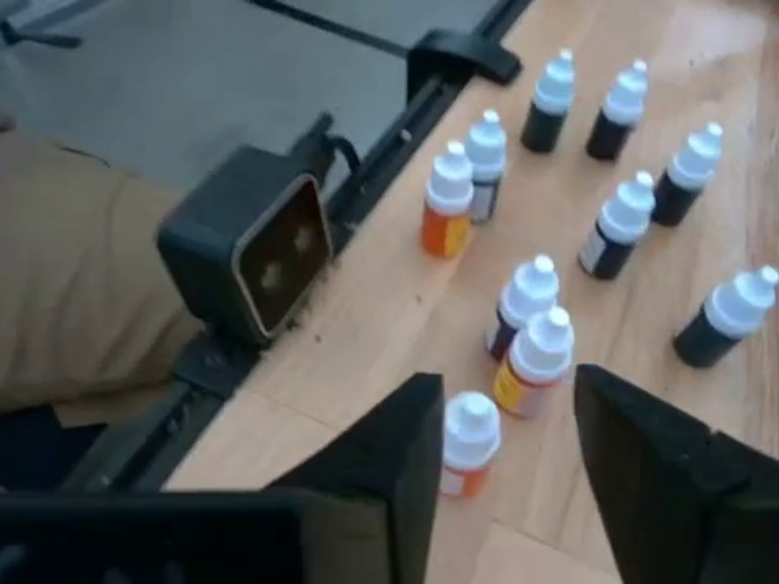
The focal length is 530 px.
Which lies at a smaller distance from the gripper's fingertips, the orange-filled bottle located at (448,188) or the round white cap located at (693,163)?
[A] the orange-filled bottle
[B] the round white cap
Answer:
[A]
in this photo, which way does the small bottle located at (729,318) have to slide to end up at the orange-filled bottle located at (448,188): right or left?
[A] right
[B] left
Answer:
[B]
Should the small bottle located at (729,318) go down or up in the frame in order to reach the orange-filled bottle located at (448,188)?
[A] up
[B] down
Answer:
[A]
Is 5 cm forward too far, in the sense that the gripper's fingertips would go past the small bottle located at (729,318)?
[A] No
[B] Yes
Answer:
[A]
